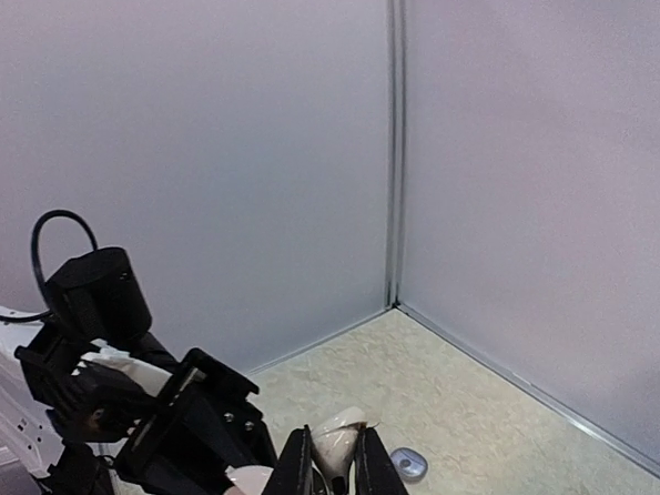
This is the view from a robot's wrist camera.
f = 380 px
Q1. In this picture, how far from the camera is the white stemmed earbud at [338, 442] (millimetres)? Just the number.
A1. 86

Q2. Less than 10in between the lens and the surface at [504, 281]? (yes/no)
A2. no

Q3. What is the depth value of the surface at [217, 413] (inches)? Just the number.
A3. 7.4

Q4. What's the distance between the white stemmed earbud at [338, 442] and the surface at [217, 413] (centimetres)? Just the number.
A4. 12.7

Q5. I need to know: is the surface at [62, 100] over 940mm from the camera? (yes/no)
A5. no

